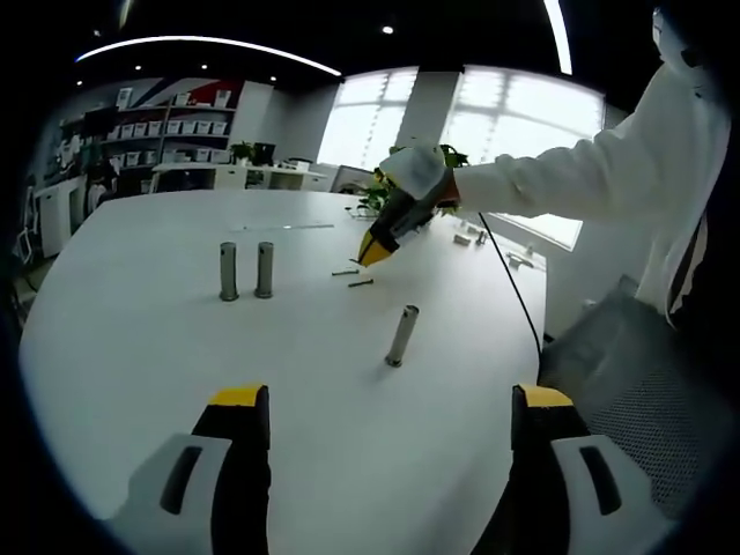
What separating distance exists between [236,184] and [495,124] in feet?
9.89

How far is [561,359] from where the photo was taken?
0.919ft

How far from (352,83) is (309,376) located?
4781mm

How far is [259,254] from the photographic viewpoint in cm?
25.4

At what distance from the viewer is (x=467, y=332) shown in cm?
33.7

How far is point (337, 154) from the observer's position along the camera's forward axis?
3642 mm

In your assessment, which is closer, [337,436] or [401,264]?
[337,436]

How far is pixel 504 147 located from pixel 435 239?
81.54 inches

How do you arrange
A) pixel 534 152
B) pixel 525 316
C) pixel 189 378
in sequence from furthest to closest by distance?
pixel 534 152 > pixel 525 316 > pixel 189 378

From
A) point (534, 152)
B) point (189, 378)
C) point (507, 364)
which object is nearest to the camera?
point (189, 378)

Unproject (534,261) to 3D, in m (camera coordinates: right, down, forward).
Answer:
(0.856, -0.117, 1.225)

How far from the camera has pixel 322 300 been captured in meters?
0.31

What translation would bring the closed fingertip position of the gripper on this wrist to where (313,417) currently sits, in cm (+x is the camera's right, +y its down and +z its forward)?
(-5.8, 4.4, 4.3)

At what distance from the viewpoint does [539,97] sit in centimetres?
168.7

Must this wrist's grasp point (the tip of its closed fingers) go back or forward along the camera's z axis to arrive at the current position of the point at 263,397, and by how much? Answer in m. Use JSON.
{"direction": "back", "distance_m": 0.023}

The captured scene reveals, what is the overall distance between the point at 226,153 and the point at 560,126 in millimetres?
5338

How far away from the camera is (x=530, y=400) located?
0.08 metres

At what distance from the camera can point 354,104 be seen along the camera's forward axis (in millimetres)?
3299

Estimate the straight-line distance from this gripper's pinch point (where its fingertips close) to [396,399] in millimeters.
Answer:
94

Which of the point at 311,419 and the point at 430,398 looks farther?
the point at 430,398

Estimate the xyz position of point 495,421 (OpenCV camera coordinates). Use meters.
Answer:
(0.106, 0.135, 0.193)

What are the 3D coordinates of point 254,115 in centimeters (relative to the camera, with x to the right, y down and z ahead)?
(-277.7, -353.5, 372.7)

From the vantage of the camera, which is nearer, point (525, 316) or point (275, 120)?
point (525, 316)

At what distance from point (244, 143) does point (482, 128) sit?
9.713ft

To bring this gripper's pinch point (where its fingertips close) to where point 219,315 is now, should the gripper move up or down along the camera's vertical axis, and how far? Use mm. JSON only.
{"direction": "up", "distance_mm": 23}

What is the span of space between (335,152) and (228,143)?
7.809 ft

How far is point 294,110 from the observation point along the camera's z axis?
167.31 inches
